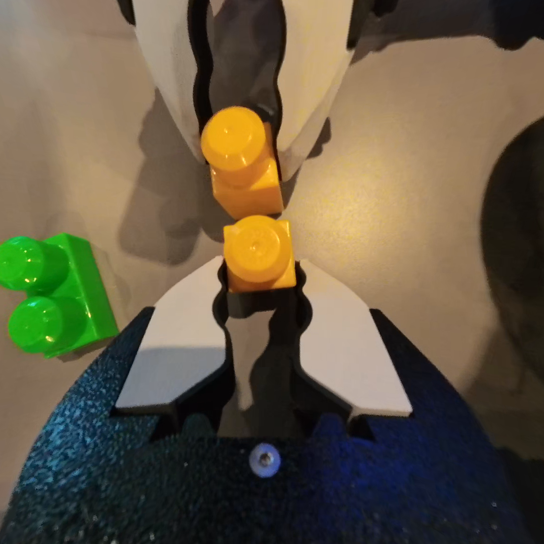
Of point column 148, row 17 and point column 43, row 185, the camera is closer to point column 148, row 17.
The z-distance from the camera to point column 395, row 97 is 0.17 meters.
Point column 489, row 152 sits 0.16 meters from the camera.
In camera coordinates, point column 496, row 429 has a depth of 0.15 meters.
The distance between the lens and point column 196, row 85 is 0.11 meters.
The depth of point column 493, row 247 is 0.16 meters.
